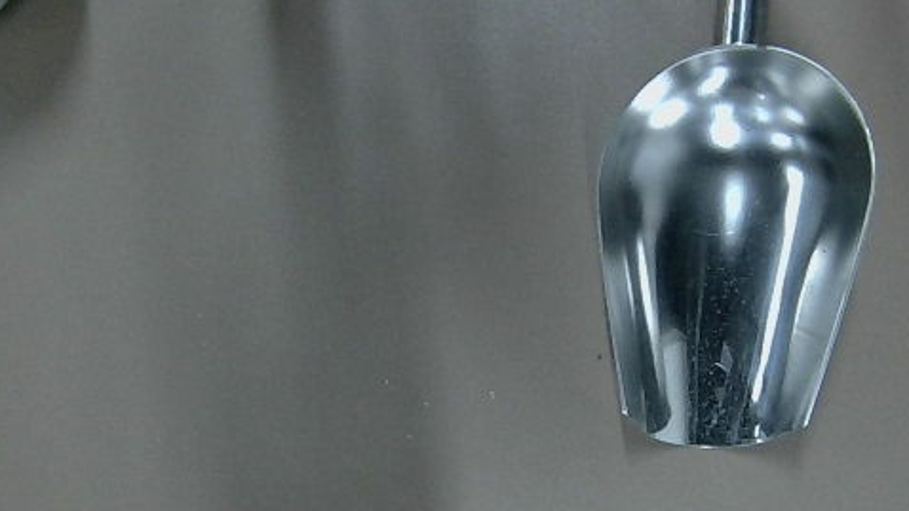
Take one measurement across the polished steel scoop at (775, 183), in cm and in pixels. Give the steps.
True size ≈ 9.5 cm
Edge pixels: (598, 183), (871, 183)
Apparent size = 871 − 598 = 273 px
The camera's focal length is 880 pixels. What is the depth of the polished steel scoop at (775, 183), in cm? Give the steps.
Depth = focal length × true size ÷ apparent size = 880 × 9.5 ÷ 273 = 30.6 cm
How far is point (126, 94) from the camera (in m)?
0.36
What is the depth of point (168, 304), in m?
0.36
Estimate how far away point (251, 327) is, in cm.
36.0
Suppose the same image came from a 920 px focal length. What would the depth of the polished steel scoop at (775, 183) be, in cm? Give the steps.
Depth = focal length × true size ÷ apparent size = 920 × 9.5 ÷ 273 = 32.0 cm
